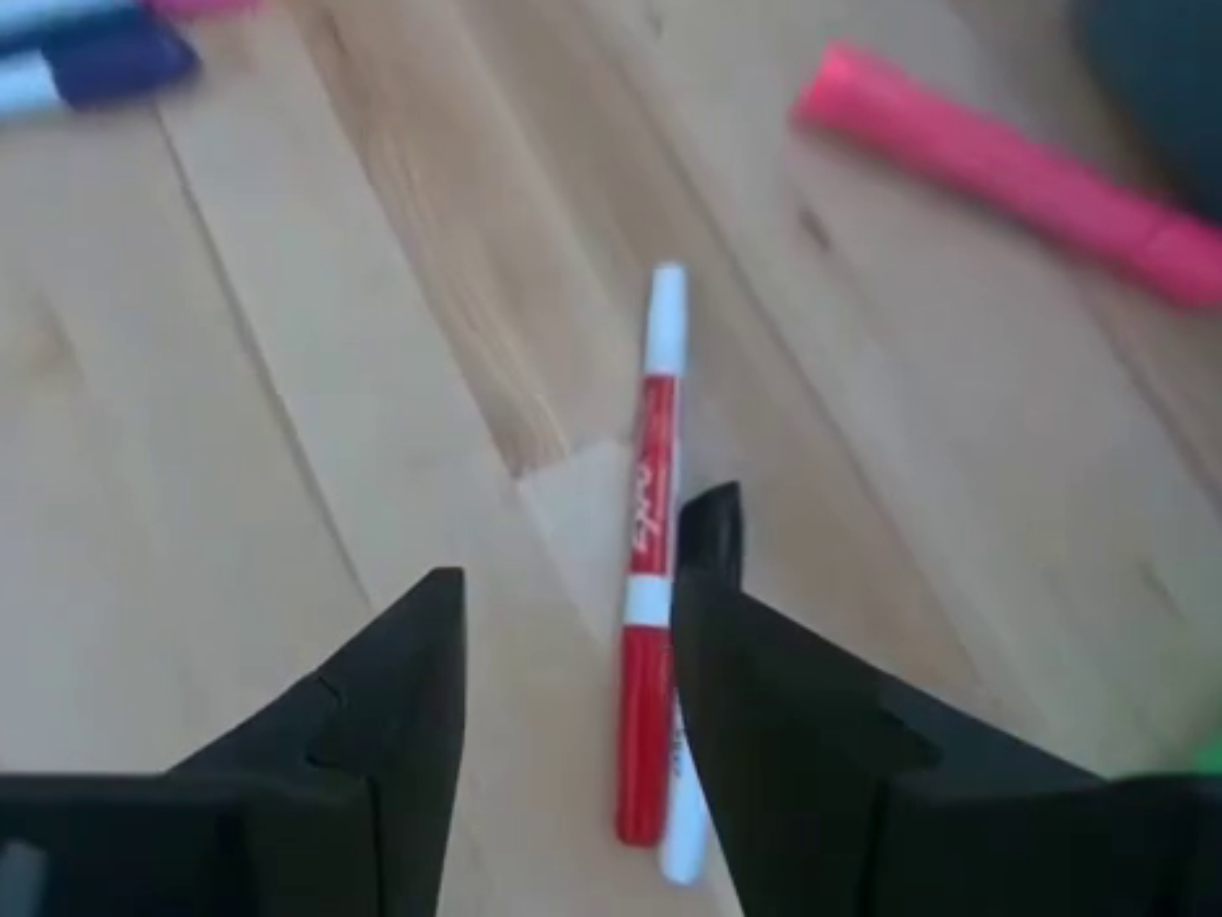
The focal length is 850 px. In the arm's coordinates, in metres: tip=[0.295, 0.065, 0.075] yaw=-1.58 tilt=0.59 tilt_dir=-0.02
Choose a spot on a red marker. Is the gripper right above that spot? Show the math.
Red marker: at (646, 685)
Spot straight below the gripper: (532, 620)
Error right in the image: about 0.025 m
Error up in the image: about -0.014 m
Image right, in the arm's axes = (cos(yaw), sin(yaw)) = (cos(-1.58), sin(-1.58)) = (-0.009, -1.000)
Image up, in the arm's axes = (-sin(yaw), cos(yaw)) = (1.000, -0.009)
Move = error right * image right + error up * image up = 0.025 * (-0.009, -1.000) + (-0.014) * (1.000, -0.009) = (-0.014, -0.025) m
Target = tip + move = (0.295, 0.065) + (-0.014, -0.025) = (0.281, 0.040) m
Length of the move = sqrt((-0.014)^2 + (-0.025)^2) = 0.029 m
Lined up (within 0.02 m)? 0.029 >= 0.02, so no
